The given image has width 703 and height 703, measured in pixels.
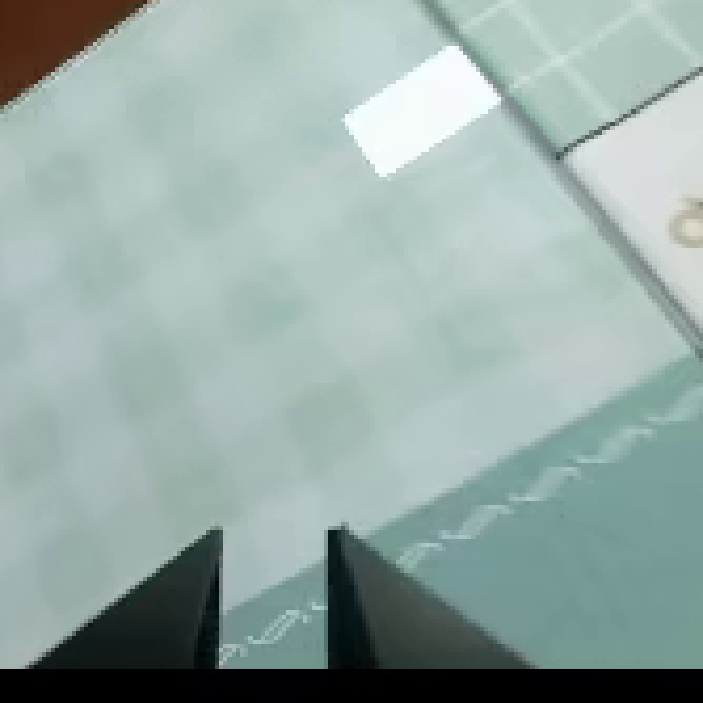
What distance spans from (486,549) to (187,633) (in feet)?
0.997

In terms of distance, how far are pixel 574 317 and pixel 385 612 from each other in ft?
1.085

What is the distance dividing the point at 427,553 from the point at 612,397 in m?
0.108

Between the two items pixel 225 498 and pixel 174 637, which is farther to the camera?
pixel 225 498

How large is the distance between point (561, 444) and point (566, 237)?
104 mm

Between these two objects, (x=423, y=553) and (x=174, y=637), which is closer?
(x=174, y=637)

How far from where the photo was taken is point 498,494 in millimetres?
440

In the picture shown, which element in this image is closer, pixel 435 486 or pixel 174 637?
pixel 174 637

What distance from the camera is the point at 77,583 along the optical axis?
1.585 feet

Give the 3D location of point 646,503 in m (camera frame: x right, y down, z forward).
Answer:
(0.125, 0.065, 0.422)

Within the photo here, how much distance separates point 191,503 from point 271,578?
0.194 ft

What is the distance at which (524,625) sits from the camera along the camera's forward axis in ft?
1.365

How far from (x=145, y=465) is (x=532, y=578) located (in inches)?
8.01

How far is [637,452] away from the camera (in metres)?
0.431

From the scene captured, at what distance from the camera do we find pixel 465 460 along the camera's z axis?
45.1 centimetres

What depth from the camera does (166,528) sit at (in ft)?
1.576

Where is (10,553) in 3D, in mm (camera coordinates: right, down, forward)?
(-182, 108, 500)

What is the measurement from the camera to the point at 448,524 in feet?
1.450

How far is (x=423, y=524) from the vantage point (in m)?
0.445

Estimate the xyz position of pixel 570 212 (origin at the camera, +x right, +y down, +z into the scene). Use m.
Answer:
(0.107, -0.068, 0.485)

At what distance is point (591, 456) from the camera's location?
0.436 meters
